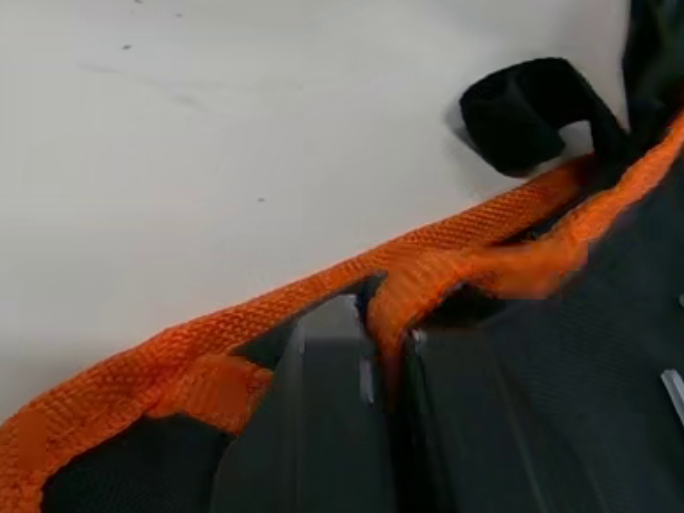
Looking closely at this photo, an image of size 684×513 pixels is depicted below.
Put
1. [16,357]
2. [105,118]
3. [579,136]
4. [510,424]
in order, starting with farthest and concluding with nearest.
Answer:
[579,136] > [105,118] > [16,357] > [510,424]

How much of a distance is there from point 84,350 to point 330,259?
46 mm

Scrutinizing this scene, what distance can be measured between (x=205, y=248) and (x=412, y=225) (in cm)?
4.3

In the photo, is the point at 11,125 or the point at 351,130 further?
the point at 351,130

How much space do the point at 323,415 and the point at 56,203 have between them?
6.4 centimetres

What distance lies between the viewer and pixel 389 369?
0.079m

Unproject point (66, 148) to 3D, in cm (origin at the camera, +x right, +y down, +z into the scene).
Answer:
(-4.5, -1.8, 11.4)

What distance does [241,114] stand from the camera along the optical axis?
132 mm

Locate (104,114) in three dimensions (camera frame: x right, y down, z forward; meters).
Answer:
(-0.041, -0.024, 0.119)

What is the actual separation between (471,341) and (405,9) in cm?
10.5

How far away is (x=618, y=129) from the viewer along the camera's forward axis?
0.546ft

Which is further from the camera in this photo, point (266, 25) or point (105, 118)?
point (266, 25)

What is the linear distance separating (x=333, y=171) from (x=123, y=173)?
0.040 m

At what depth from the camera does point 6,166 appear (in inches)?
4.24

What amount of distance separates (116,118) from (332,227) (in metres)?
0.042

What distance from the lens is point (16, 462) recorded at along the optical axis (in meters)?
0.094

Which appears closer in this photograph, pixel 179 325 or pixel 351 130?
pixel 179 325

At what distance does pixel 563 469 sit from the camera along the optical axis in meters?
0.066

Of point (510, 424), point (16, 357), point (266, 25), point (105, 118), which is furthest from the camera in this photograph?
point (266, 25)

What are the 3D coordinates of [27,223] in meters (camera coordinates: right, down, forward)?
(-0.048, -0.005, 0.106)

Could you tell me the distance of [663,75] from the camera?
13.2 cm

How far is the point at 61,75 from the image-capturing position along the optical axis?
118 mm

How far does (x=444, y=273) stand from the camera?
0.100m
